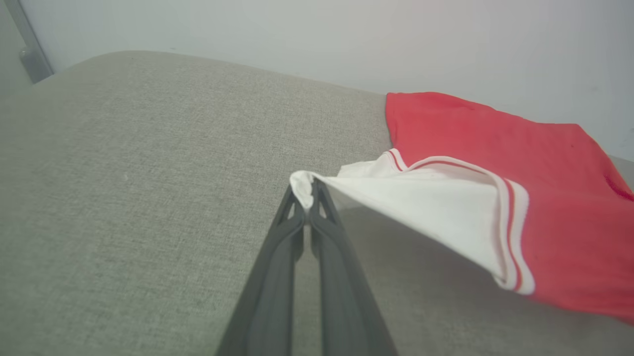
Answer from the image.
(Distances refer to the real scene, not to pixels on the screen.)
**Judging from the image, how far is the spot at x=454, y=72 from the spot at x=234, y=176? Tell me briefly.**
roughly 508mm

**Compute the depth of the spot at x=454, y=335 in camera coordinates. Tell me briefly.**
Estimated at 136mm.

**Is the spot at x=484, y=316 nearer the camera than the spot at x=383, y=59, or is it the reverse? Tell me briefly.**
The spot at x=484, y=316 is closest.

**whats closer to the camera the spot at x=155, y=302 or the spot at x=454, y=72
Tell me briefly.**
It's the spot at x=155, y=302.

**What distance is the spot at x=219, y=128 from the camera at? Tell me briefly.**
Approximately 228mm.

